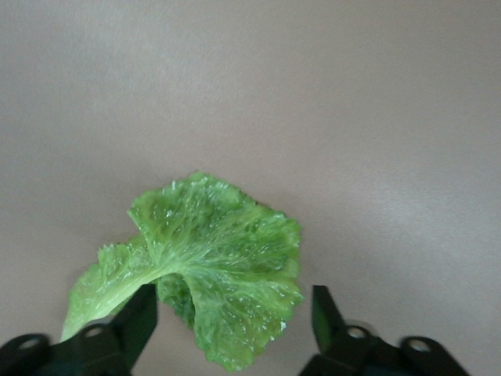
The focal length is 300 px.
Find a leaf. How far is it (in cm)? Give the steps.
Pixel: (211, 267)
Opposite edges: (99, 250), (297, 286)
Apparent size = √((297 - 99)² + (286 - 250)²) = 201 px
Actual size ≈ 14.1 cm
Depth = focal length · actual size / apparent size = 300 · 14.1 / 201 = 21.0 cm
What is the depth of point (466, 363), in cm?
23.7
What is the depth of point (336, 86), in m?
0.205
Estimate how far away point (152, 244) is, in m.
0.200
